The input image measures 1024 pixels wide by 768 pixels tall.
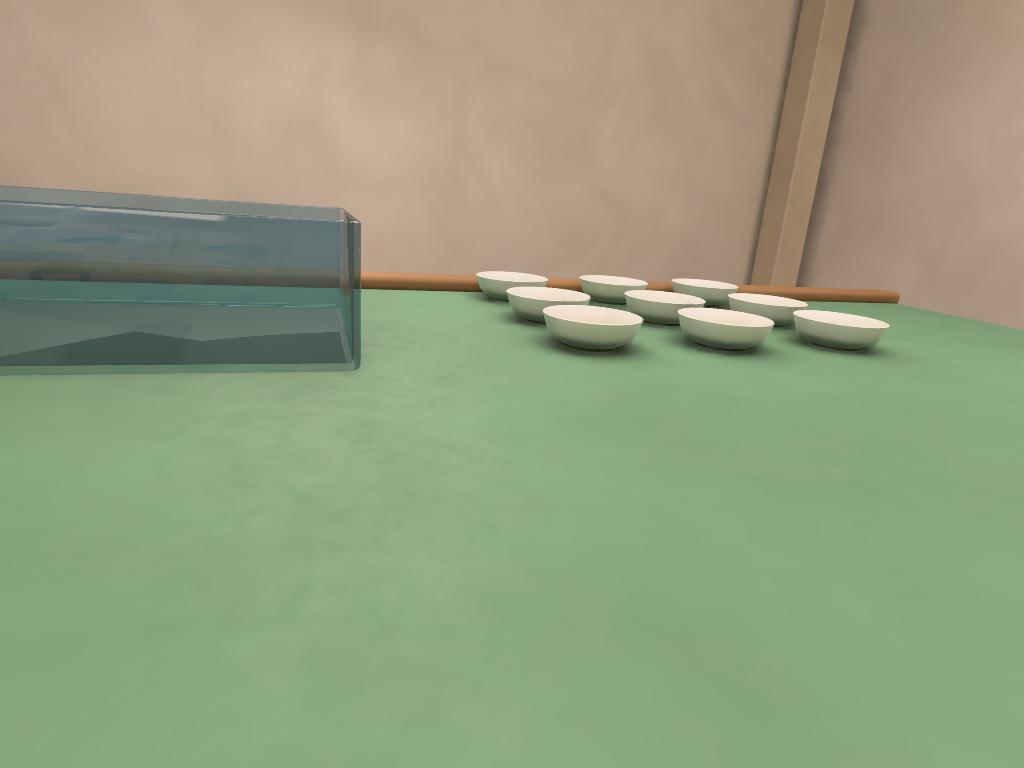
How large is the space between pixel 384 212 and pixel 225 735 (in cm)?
247.4

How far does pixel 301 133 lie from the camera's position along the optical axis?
7.770 feet

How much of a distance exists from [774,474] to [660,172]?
2566 mm

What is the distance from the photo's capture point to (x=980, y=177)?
88.83 inches

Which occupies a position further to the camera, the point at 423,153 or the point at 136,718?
the point at 423,153

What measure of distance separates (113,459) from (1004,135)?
9.211 feet

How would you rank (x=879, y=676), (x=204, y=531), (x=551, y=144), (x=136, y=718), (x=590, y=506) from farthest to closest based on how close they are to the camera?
(x=551, y=144), (x=590, y=506), (x=204, y=531), (x=879, y=676), (x=136, y=718)

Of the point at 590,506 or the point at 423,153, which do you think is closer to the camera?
the point at 590,506

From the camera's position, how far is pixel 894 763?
267 millimetres

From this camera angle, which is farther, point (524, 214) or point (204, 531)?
point (524, 214)

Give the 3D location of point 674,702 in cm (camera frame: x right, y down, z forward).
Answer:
(7.6, 14.9, 29.1)

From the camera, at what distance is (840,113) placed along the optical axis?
2842mm

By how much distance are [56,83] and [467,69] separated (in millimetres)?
1436

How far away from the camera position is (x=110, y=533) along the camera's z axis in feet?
1.277

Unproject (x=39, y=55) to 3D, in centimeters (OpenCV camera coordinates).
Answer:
(-157.6, -109.5, 206.8)

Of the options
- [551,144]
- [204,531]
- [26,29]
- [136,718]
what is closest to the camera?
[136,718]

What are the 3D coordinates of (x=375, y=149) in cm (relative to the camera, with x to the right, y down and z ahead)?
(-54.2, -93.1, 246.3)

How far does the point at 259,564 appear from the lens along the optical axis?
1.213 ft

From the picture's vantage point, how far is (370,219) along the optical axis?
2536mm

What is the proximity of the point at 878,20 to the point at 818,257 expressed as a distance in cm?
100.4

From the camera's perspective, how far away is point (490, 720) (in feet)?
0.895

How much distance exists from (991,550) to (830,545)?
123 mm

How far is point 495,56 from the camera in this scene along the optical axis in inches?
98.15
